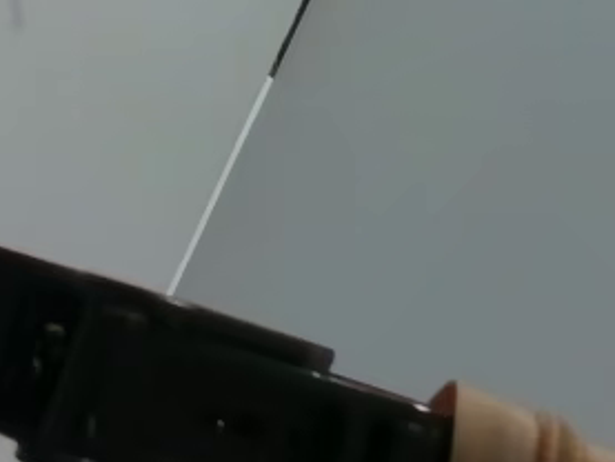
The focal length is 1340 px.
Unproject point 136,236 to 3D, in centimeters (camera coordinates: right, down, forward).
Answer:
(-9.9, 0.3, 79.2)

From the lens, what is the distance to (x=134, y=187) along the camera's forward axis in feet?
2.58

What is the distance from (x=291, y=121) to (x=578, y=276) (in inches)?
9.75

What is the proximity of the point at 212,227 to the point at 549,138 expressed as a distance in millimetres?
235

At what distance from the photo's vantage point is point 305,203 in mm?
766

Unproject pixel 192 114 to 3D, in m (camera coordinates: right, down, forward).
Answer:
(-0.069, -0.070, 0.805)

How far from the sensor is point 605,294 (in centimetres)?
60.2

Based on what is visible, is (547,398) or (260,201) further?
(260,201)

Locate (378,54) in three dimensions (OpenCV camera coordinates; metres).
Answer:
(0.041, -0.103, 0.780)

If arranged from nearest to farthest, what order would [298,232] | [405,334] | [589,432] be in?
[589,432] < [405,334] < [298,232]

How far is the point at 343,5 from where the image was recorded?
32.40 inches

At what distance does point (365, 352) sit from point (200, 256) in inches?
6.26

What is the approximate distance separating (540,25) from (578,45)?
0.03m

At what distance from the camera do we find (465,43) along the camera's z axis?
0.73 metres

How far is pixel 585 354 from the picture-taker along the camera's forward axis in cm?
59.6

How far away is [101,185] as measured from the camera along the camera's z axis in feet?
2.54

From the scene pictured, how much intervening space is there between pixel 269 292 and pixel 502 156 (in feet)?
0.52

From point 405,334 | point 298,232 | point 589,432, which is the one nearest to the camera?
point 589,432

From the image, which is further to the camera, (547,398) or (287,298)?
(287,298)

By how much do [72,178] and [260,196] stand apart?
0.359 ft

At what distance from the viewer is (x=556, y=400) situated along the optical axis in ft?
1.96

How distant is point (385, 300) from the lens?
2.270 ft

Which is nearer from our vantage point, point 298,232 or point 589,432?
point 589,432
